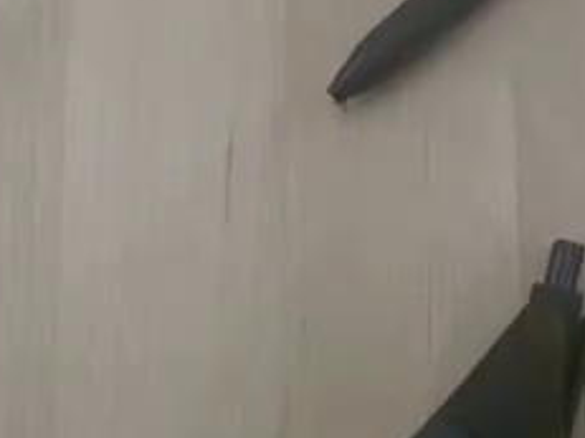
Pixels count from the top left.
- How far would I have to move to get from the surface at x=8, y=165 to the surface at x=89, y=198 in a straight line, in metres?
- 0.020 metres.
- distance camera the surface at x=8, y=165
(Unit: metres)
- 0.191 metres.
- Not the pixel distance, the real one: how far is the surface at x=34, y=332 from the surface at x=459, y=211, in metres?
- 0.090 metres.
